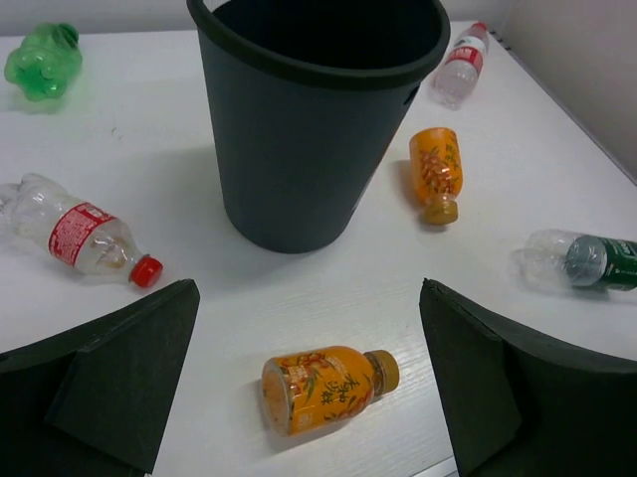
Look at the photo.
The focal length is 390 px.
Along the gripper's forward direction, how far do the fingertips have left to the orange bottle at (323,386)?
2.8 cm ahead.
